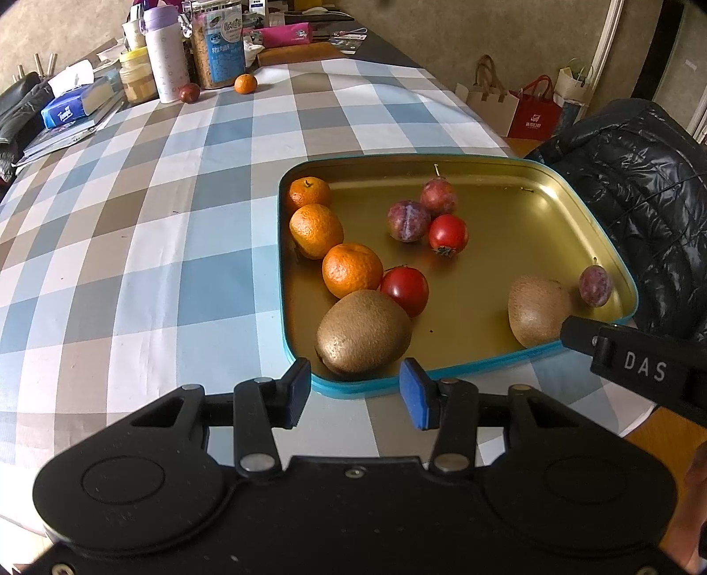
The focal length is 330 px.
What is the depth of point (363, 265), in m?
0.222
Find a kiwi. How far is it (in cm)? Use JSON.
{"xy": [363, 331], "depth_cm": 18.3}
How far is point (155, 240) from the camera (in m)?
0.273
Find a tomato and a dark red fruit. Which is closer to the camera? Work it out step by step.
Tomato: at (404, 290), depth: about 22.2 cm
Dark red fruit: at (189, 92), depth: about 43.1 cm
Depths: 22.2 < 43.1
Closer to the camera: tomato
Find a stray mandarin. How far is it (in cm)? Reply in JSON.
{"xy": [245, 83], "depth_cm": 44.2}
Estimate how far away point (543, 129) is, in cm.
182.7
